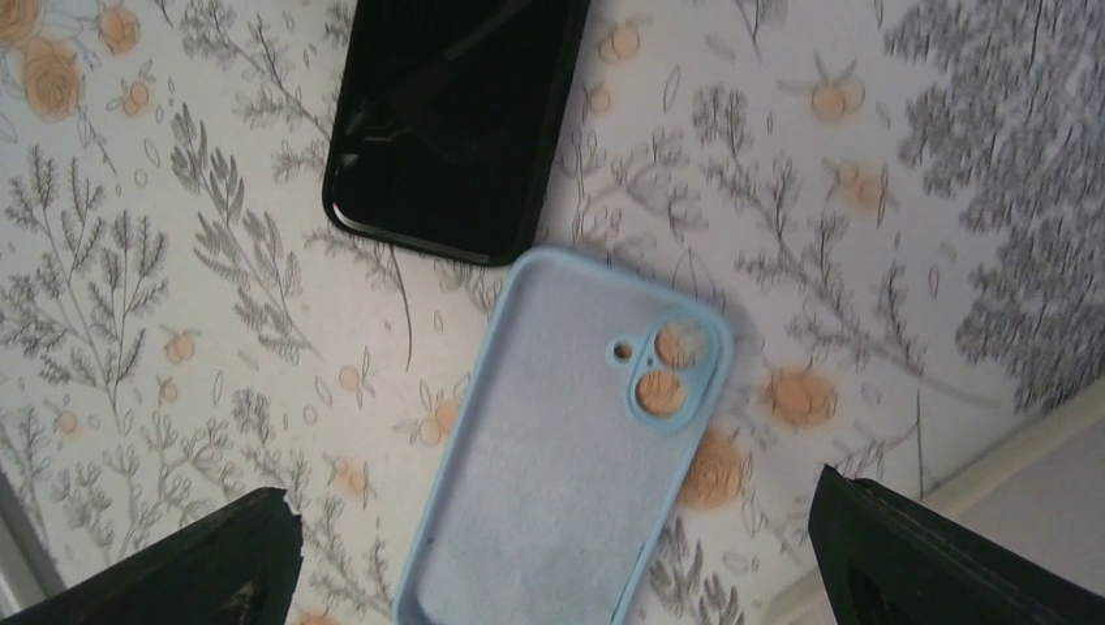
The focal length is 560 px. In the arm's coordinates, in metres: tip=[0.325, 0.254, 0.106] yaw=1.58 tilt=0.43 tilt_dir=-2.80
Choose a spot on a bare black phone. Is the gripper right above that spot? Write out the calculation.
Bare black phone: at (458, 64)
Spot straight below the gripper: (612, 405)
Error right in the picture: about -0.049 m
Error up in the picture: about 0.113 m
Picture right, in the arm's axes = (cos(yaw), sin(yaw)) = (cos(1.58), sin(1.58)) = (-0.009, 1.000)
Picture up, in the arm's axes = (-sin(yaw), cos(yaw)) = (-1.000, -0.009)
Move = error right * picture right + error up * picture up = -0.049 * (-0.009, 1.000) + 0.113 * (-1.000, -0.009) = (-0.113, -0.050) m
New position = tip + move = (0.325, 0.254) + (-0.113, -0.050) = (0.212, 0.204) m
Distance to move = sqrt((-0.113)^2 + (-0.050)^2) = 0.124 m
Lined up (within 0.02 m)? 0.124 >= 0.02, so no
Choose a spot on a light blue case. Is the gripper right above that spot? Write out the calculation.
Light blue case: at (566, 462)
Spot straight below the gripper: (612, 405)
Error right in the picture: about -0.016 m
Error up in the picture: about -0.021 m
Picture right, in the arm's axes = (cos(yaw), sin(yaw)) = (cos(1.58), sin(1.58)) = (-0.009, 1.000)
Picture up, in the arm's axes = (-sin(yaw), cos(yaw)) = (-1.000, -0.009)
Move = error right * picture right + error up * picture up = -0.016 * (-0.009, 1.000) + (-0.021) * (-1.000, -0.009) = (0.021, -0.016) m
New position = tip + move = (0.325, 0.254) + (0.021, -0.016) = (0.346, 0.238) m
Distance to move = sqrt(0.021^2 + (-0.016)^2) = 0.026 m
Lined up (within 0.02 m)? 0.026 >= 0.02, so no
